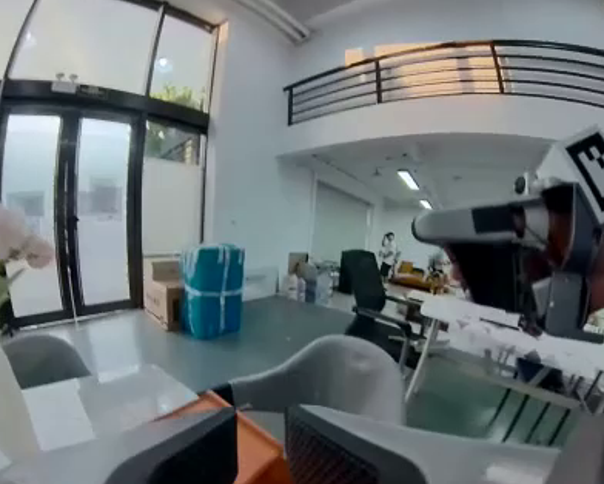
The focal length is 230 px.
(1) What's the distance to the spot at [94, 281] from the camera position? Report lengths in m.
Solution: I'd estimate 1.999 m.
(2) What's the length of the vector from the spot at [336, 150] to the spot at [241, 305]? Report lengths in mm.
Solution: I get 2672 mm.
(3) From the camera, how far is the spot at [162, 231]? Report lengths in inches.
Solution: Its depth is about 104.8 in.
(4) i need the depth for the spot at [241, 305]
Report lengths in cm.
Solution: 226.8 cm or so.
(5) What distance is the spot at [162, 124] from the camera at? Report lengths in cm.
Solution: I'd estimate 255.8 cm.
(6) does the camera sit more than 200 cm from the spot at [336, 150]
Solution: yes
